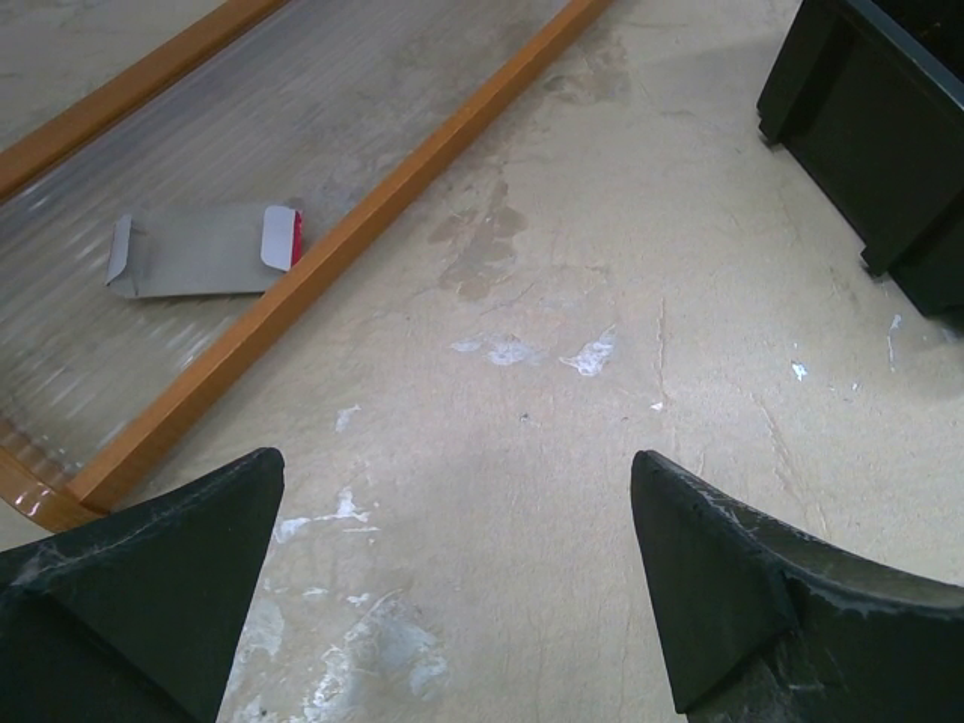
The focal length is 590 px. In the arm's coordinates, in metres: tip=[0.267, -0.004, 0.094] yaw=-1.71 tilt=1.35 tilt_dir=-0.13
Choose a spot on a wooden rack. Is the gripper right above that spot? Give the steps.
Wooden rack: pixel (377, 211)
Going straight down, the gripper lands at: (477, 541)
Error right in the picture ≈ -0.042 m
Error up in the picture ≈ 0.137 m
Picture right, in the arm's axes = (cos(yaw), sin(yaw)) = (cos(-1.71), sin(-1.71)) = (-0.139, -0.990)
Picture up, in the arm's axes = (-sin(yaw), cos(yaw)) = (0.990, -0.139)
Move = error right × picture right + error up × picture up = -0.042 × (-0.139, -0.990) + 0.137 × (0.990, -0.139) = (0.141, 0.023) m
Target = tip + move = (0.267, -0.004) + (0.141, 0.023) = (0.408, 0.019) m
Length of the move = √(0.141² + 0.023²) = 0.143 m
Lined up (within 0.02 m)? 0.143 ≥ 0.02, so no
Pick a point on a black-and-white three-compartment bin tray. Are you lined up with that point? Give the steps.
Black-and-white three-compartment bin tray: pixel (874, 136)
Going straight down, the gripper lands at: (477, 541)
Error right in the picture ≈ 0.174 m
Error up in the picture ≈ 0.157 m
Picture right, in the arm's axes = (cos(yaw), sin(yaw)) = (cos(-1.71), sin(-1.71)) = (-0.139, -0.990)
Picture up, in the arm's axes = (-sin(yaw), cos(yaw)) = (0.990, -0.139)
Move = error right × picture right + error up × picture up = 0.174 × (-0.139, -0.990) + 0.157 × (0.990, -0.139) = (0.131, -0.194) m
Target = tip + move = (0.267, -0.004) + (0.131, -0.194) = (0.398, -0.198) m
Length of the move = √(0.131² + (-0.194)²) = 0.234 m
Lined up (within 0.02 m)? 0.234 ≥ 0.02, so no
